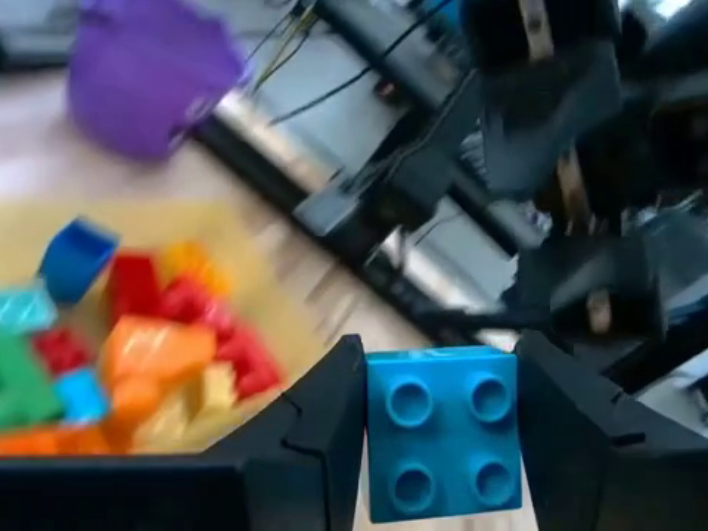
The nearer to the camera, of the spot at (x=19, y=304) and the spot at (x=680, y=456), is the spot at (x=680, y=456).
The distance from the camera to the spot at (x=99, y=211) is 16.9 inches.
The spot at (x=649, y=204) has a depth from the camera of 8.6 inches.
